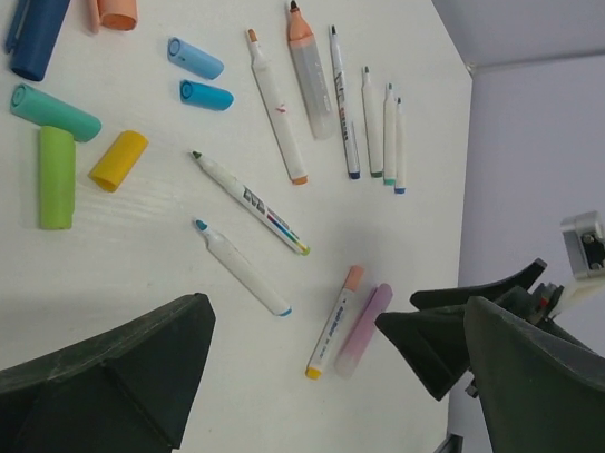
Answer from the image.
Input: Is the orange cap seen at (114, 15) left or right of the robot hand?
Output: Left
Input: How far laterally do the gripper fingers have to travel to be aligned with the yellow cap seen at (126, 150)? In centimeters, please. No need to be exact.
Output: Left 10 cm
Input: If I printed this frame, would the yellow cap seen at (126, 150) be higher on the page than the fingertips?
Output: Yes
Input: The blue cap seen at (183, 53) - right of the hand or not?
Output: No
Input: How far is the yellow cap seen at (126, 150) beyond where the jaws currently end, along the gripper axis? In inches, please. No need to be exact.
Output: 3 in
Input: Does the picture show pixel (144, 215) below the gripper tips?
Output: No
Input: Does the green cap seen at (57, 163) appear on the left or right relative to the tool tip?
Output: Left
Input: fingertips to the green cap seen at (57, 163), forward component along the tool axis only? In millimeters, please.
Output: 59 mm
